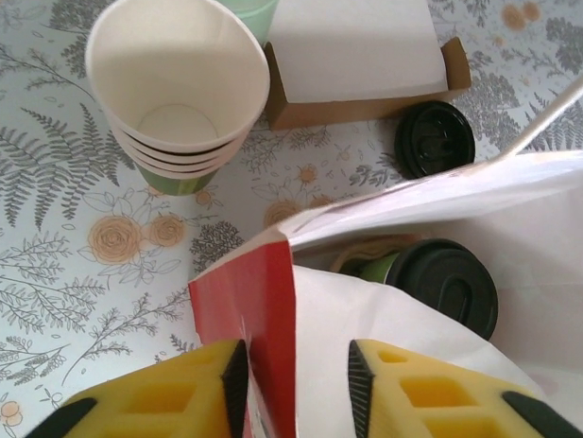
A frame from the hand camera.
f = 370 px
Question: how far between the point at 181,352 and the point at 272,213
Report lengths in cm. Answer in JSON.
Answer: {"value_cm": 14.4}

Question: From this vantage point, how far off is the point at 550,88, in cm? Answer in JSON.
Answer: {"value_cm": 50.3}

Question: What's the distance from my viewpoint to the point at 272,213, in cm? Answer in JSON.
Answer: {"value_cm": 34.9}

